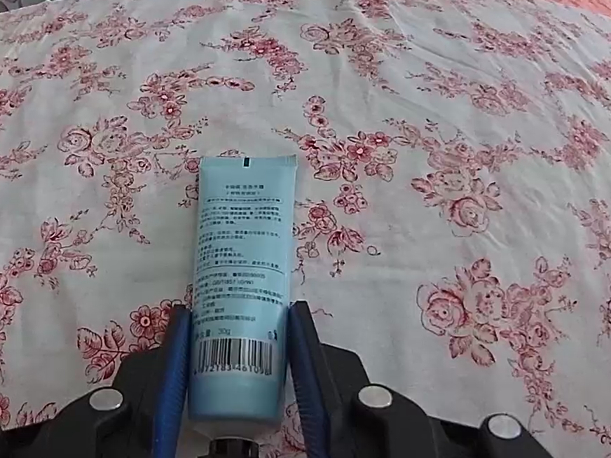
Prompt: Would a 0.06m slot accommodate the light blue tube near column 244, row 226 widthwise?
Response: Yes.

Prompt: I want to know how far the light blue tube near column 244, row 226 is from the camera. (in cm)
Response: About 13.1cm.

